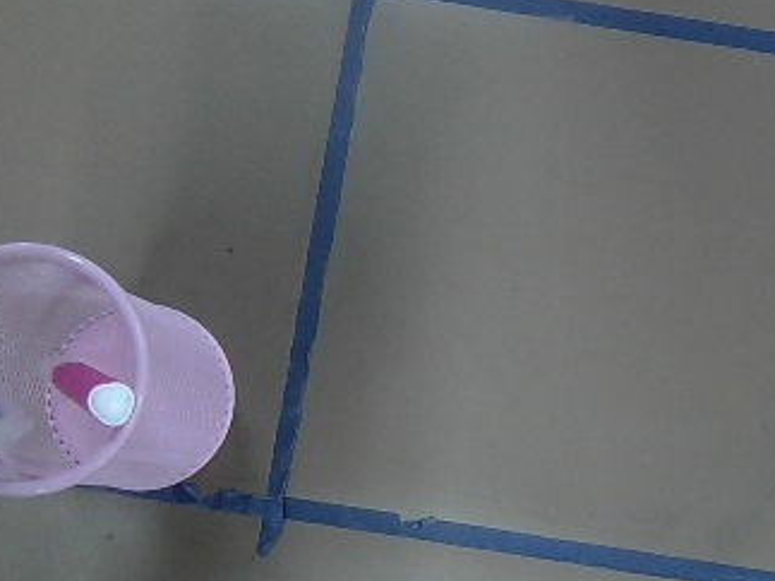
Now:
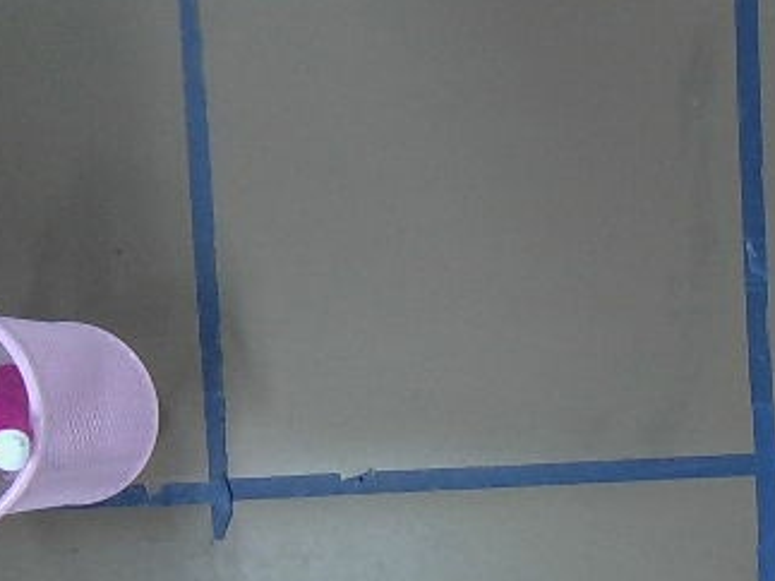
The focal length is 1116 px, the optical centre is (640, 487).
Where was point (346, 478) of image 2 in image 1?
[404, 521]
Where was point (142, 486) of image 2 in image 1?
[196, 485]
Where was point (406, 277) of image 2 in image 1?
[510, 336]
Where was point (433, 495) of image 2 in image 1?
[488, 555]
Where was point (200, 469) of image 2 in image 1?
[259, 481]
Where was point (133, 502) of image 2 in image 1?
[181, 500]
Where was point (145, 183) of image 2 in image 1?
[272, 191]
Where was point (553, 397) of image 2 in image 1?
[628, 482]
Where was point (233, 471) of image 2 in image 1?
[292, 490]
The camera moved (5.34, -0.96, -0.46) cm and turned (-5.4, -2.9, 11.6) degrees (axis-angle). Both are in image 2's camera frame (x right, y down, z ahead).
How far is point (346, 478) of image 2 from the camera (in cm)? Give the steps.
In image 1: (404, 521)
Lens distortion: small
Corrected for the turn = (404, 521) rotated by (5.4, 2.9, -11.6) degrees = (463, 457)
Shift in x = 463 - 346 = 117 px
Pixels from centre = 463 - 640 = -177 px
Depth = (focal length * move right - pixels from centre * move ahead) / shift = (1116 * 5.34 - (-177) * (-0.46)) / 117 = (5959.44 - 81.42) / 117 = 5878.02 / 117 = 50.2 cm
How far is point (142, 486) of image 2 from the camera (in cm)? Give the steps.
In image 1: (196, 485)
Lens distortion: small
Corrected for the turn = (196, 485) rotated by (5.4, 2.9, -11.6) degrees = (257, 464)
Shift in x = 257 - 142 = 115 px
Pixels from centre = 257 - 640 = -383 px
Depth = (focal length * move right - pixels from centre * move ahead) / shift = (1116 * 5.34 - (-383) * (-0.46)) / 115 = (5959.44 - 176.18) / 115 = 5783.26 / 115 = 50.3 cm
